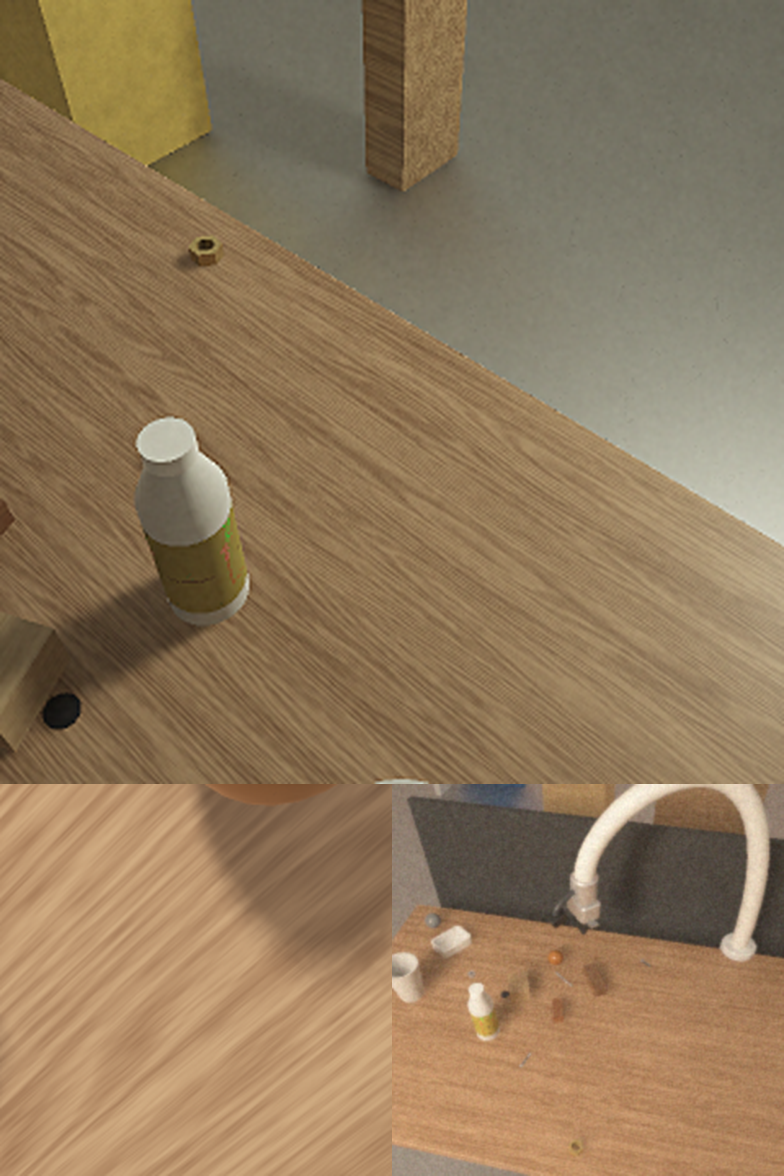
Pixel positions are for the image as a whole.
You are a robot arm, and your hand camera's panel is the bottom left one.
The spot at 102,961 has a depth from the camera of 7.5 inches.
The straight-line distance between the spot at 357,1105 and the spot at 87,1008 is 2.7 inches.
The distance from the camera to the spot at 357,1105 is 8.4 inches.
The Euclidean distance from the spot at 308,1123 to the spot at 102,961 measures 2.6 inches.
